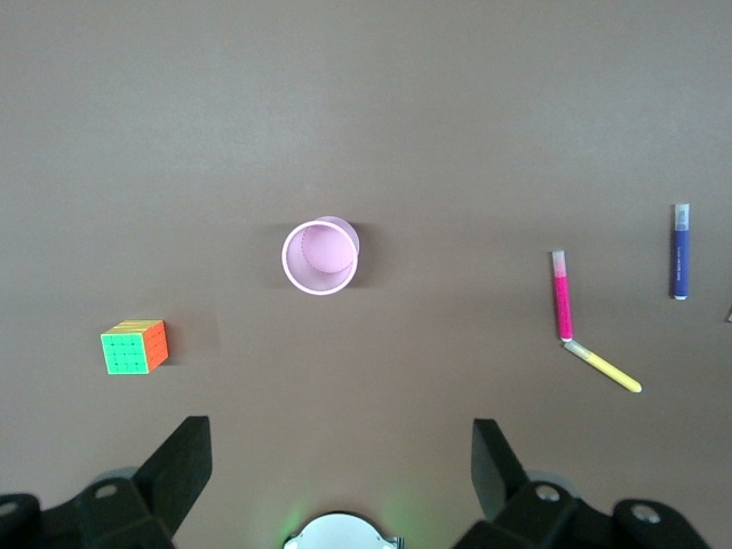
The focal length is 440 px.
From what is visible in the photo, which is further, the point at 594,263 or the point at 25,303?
the point at 25,303

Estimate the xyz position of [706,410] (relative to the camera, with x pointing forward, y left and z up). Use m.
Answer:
(0.648, -0.497, -0.193)

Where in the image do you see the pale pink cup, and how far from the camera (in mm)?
[286,259], 529 mm

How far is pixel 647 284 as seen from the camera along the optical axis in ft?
2.003

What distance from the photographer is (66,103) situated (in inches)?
23.39

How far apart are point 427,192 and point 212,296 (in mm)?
343

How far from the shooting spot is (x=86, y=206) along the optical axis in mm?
625

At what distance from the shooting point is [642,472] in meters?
0.676

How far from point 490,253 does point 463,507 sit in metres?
0.411

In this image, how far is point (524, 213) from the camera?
59.8cm

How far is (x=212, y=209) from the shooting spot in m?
0.619

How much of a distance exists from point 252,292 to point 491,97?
41.9 cm

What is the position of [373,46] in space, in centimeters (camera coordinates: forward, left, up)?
(56.0, -0.5, 29.6)

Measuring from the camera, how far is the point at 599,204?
0.589 meters

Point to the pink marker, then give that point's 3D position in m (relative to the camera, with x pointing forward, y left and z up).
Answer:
[562, 295], at (0.613, -0.268, -0.022)

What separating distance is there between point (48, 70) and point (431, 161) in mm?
524

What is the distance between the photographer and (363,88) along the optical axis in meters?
0.572

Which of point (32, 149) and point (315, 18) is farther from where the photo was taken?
point (32, 149)

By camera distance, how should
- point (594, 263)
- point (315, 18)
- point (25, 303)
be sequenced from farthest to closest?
1. point (25, 303)
2. point (594, 263)
3. point (315, 18)
